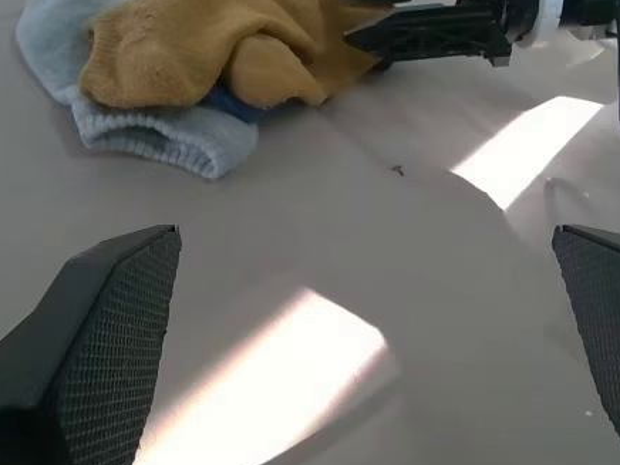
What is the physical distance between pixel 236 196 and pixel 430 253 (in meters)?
0.09

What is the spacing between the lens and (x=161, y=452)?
0.17 meters

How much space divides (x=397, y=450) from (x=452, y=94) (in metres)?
0.25

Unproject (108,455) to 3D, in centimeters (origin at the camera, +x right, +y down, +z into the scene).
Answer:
(-2.6, 2.9, 7.3)

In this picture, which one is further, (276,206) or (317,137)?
(317,137)

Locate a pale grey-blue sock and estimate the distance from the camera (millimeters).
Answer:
[182,135], 252 millimeters

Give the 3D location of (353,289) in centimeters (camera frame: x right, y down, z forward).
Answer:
(1.8, 2.3, 23.2)

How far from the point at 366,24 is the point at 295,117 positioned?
0.06 m

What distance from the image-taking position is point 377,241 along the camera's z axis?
25.5 centimetres

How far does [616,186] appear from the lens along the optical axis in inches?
13.21

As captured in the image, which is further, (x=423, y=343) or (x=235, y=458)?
(x=423, y=343)

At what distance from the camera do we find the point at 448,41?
0.30 metres

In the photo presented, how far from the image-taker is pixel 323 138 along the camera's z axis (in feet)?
0.99

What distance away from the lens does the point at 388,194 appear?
280mm

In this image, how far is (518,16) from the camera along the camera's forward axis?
11.81 inches

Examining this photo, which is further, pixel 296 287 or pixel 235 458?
pixel 296 287

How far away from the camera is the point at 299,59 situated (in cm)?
30.8

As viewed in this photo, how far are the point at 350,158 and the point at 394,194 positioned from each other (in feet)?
0.10
